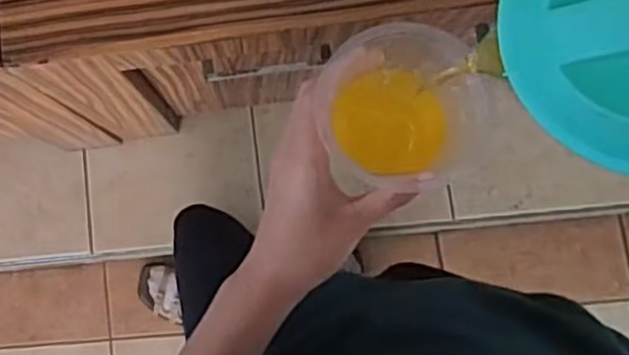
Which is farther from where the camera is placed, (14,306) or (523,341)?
(14,306)

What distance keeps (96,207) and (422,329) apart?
0.860m

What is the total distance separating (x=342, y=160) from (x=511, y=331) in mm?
148

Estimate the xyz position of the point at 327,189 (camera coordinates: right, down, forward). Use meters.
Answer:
(0.005, 0.006, 0.406)

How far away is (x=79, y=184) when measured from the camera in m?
1.181

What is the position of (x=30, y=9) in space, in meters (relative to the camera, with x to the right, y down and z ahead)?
(-0.270, -0.160, 0.638)

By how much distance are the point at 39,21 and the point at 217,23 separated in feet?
0.562

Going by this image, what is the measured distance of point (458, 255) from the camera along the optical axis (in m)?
1.334

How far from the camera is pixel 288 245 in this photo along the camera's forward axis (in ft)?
1.346

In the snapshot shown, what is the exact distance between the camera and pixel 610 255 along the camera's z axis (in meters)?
1.347

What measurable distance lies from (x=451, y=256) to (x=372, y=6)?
736 millimetres

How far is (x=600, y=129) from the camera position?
1.001ft

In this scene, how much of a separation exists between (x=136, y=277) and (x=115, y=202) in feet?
0.505

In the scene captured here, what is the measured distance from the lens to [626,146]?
0.993ft

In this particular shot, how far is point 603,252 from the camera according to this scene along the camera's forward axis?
4.419 feet

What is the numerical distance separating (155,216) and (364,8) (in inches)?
26.15

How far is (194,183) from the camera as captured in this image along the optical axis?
1215 mm

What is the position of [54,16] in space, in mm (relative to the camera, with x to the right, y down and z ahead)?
(-245, -152, 640)

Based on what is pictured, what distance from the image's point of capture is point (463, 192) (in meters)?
1.227
